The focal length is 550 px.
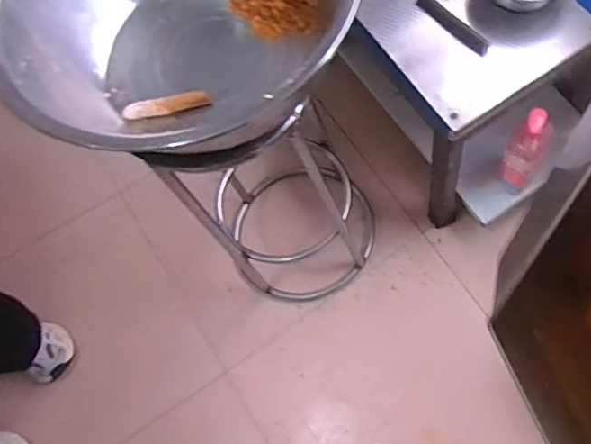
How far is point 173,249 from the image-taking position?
155.4 centimetres

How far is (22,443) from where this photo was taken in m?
1.466

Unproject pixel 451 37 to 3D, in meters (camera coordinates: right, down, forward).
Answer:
(0.308, -0.362, 1.025)

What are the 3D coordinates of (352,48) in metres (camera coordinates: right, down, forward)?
(0.149, -0.425, 1.335)

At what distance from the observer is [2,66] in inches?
28.60

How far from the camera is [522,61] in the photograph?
3.189ft

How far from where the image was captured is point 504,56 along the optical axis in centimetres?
98.7

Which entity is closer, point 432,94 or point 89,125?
point 89,125

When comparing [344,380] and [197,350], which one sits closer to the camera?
[344,380]

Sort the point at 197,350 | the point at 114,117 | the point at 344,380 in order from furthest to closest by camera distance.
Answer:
the point at 197,350
the point at 344,380
the point at 114,117

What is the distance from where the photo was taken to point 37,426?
5.084 ft

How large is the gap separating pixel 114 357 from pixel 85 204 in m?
0.415

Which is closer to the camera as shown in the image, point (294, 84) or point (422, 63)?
point (294, 84)

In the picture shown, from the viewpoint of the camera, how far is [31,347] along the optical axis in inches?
62.73

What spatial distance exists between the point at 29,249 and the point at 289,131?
1061 mm

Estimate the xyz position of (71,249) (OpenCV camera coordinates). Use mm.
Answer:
(-563, 70, 1633)

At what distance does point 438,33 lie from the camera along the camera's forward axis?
40.64 inches

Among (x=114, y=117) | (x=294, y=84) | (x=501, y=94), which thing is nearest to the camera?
(x=294, y=84)

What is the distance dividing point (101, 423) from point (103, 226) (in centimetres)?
50.0

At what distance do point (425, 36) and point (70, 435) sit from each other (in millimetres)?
1267

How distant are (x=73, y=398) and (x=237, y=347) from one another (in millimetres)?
432

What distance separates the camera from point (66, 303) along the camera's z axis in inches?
62.88

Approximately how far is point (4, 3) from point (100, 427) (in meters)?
1.072
